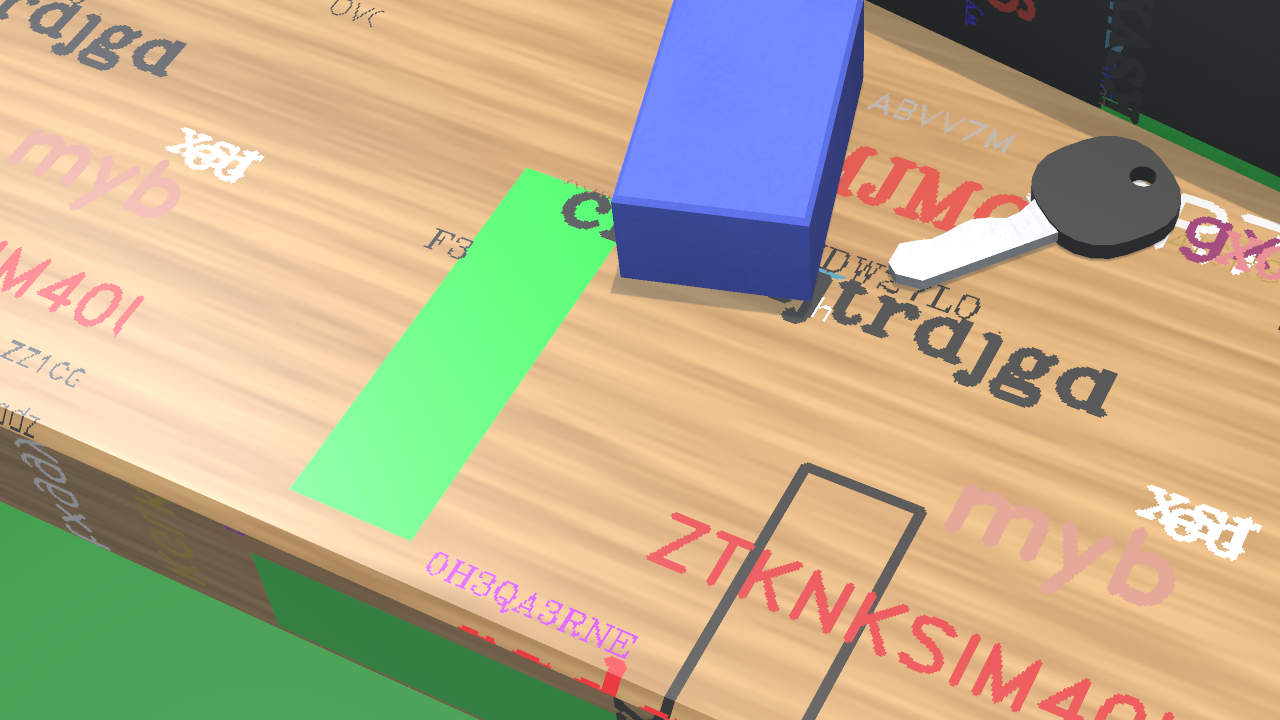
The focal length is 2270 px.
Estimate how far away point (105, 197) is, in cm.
35.6
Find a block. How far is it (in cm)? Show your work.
Position in the image: (741, 145)
Opposite edges: (638, 114), (843, 162)
Apparent span = sqrt((843 - 638)^2 + (162 - 114)^2) = 211 px
True span ≈ 3.1 cm
Distance from the camera = focal length * true span / apparent span = 2270 * 3.1 / 211 = 33.4 cm
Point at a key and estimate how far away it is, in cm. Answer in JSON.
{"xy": [1060, 211], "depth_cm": 33.5}
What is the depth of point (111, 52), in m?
0.38
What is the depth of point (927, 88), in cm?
35.7
